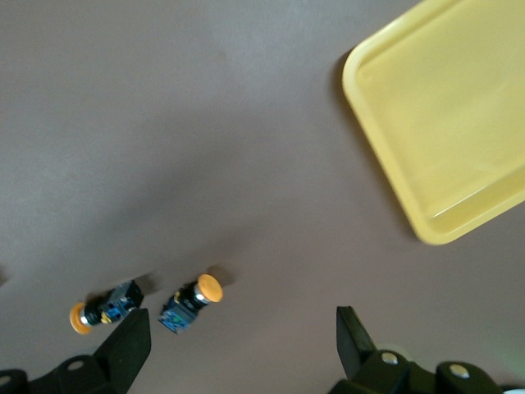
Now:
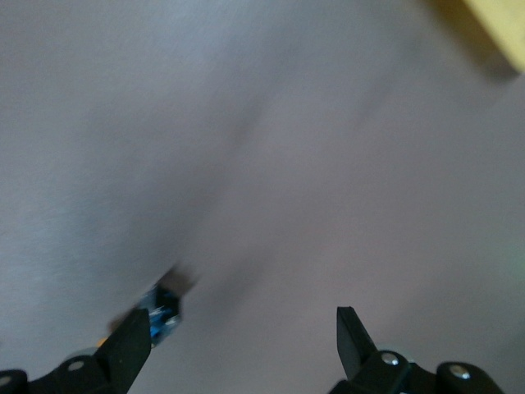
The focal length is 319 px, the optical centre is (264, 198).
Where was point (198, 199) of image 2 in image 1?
[183, 236]
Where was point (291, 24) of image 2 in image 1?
[284, 157]
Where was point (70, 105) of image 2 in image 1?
[131, 153]
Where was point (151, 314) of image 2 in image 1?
[120, 300]
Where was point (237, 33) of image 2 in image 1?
[248, 150]
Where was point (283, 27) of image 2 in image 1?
[278, 157]
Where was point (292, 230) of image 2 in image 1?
[238, 281]
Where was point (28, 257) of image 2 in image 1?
[59, 230]
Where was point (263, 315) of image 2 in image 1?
[195, 332]
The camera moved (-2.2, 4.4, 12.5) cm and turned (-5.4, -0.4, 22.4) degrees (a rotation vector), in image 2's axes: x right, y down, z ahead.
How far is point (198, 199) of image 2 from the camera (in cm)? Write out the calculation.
In image 1: (183, 236)
Lens distortion: small
Corrected for the turn = (183, 236) rotated by (5.4, 0.4, -22.4) degrees = (201, 234)
Parallax in y = 234 − 199 = 35 px
Pixels from centre = 234 − 198 = 36 px
Depth = (focal length × move down − pixels from centre × move ahead) / parallax = (319 × 4.4 − 36 × 12.5) / 35 = (1403.6 − 450) / 35 = 953.6 / 35 = 27.2 cm
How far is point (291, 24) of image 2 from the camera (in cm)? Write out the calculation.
In image 1: (284, 157)
Lens distortion: small
Corrected for the turn = (284, 157) rotated by (5.4, 0.4, -22.4) degrees = (263, 122)
Parallax in y = 122 − 24 = 98 px
Pixels from centre = 122 − 198 = -76 px
Depth = (focal length × move down − pixels from centre × move ahead) / parallax = (319 × 4.4 − (-76) × 12.5) / 98 = (1403.6 − (-950)) / 98 = 2353.6 / 98 = 24.0 cm
